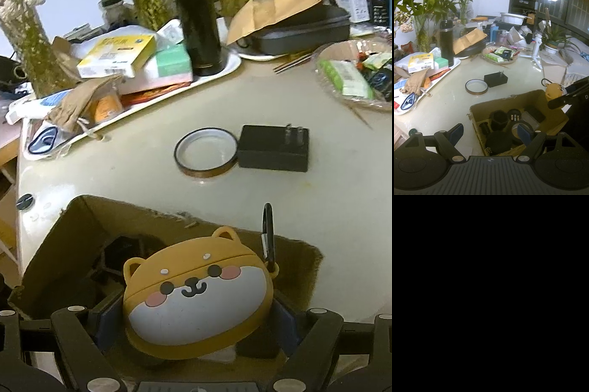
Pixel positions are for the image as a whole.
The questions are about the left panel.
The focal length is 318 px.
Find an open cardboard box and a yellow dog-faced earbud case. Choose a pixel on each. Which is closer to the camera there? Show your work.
Open cardboard box: at (50, 264), depth ~ 28.1 cm
Yellow dog-faced earbud case: at (198, 302), depth ~ 10.8 cm
Depths: 10.8 < 28.1
Answer: yellow dog-faced earbud case
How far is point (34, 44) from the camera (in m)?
0.49
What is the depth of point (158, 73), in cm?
50.1
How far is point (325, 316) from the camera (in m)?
0.09
